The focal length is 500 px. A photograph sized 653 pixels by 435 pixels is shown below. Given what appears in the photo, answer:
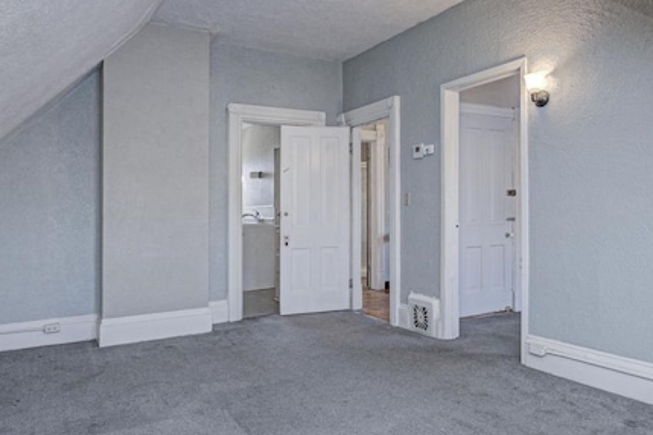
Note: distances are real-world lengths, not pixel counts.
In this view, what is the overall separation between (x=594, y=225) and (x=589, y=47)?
110 cm

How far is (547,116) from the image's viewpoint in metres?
3.35

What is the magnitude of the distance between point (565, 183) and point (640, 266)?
70cm

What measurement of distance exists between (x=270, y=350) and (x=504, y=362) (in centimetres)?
176

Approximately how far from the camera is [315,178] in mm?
5341

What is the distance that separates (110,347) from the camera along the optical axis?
410cm

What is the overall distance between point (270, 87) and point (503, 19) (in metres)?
2.45

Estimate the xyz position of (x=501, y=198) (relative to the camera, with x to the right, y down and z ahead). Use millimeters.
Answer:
(1898, -202, 5399)

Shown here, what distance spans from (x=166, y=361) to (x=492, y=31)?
135 inches

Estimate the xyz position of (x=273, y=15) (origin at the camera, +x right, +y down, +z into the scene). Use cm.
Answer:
(-44, -168, 427)

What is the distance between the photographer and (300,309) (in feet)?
17.3

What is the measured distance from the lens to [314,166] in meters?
5.33

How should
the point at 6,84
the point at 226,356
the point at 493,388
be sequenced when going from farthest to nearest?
the point at 226,356
the point at 493,388
the point at 6,84

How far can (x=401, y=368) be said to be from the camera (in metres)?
3.41

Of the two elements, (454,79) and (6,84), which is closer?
(6,84)

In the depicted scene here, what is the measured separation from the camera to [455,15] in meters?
4.07

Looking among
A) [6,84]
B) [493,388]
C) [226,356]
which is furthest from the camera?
[226,356]

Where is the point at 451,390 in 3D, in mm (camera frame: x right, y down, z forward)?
(754, 1043, 2983)

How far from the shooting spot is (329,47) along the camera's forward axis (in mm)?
5089

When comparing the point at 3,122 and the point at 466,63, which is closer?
the point at 3,122

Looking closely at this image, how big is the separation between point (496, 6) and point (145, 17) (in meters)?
2.67

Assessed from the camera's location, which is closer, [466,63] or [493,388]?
[493,388]

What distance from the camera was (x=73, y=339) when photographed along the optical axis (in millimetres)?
4348
